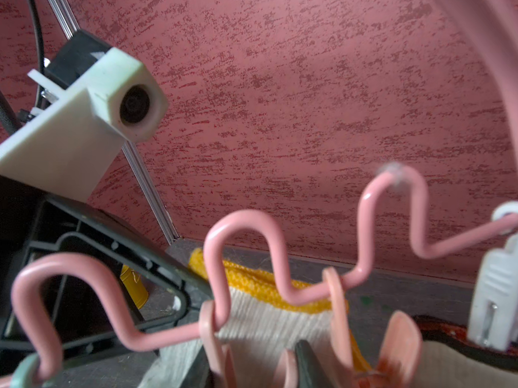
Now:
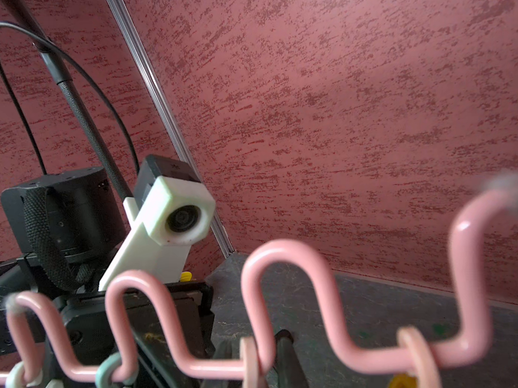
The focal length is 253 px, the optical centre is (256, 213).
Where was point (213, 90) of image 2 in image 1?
[153, 62]
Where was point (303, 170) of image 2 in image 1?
[248, 154]
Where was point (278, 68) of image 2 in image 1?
[223, 45]
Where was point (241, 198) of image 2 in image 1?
[186, 181]
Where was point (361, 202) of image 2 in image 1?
[303, 187]
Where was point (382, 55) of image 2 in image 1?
[323, 43]
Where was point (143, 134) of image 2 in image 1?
hidden
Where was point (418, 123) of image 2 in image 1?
[353, 113]
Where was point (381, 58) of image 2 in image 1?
[322, 46]
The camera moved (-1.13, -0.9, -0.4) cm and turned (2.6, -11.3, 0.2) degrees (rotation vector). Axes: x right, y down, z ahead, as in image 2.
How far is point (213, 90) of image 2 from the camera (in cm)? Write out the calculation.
Same point in image 1: (153, 62)
Lens distortion: small, but non-square pixels can throw off triangulation
Depth: about 70.4 cm
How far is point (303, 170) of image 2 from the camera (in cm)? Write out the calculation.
Same point in image 1: (248, 154)
Lens distortion: small
Corrected for the turn = (248, 154) rotated by (-2.6, 11.3, -0.2) degrees = (298, 165)
Parallax in x = 298 - 303 = -5 px, too small to triangulate
Depth: about 64.4 cm
